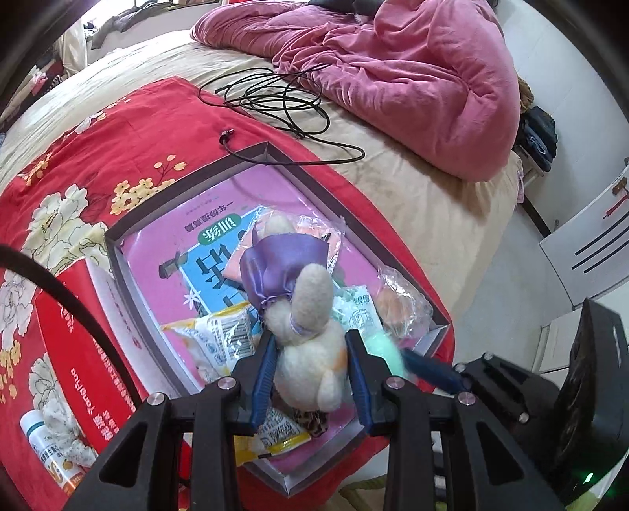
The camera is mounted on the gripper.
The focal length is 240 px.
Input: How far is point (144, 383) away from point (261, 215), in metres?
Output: 0.200
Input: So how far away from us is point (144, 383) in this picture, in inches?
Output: 4.4
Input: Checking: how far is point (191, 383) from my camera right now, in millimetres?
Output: 175
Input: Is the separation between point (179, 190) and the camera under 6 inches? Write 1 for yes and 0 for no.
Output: 0
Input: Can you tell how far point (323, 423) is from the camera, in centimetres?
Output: 14.2
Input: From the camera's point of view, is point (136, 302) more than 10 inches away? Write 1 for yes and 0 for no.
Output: 0
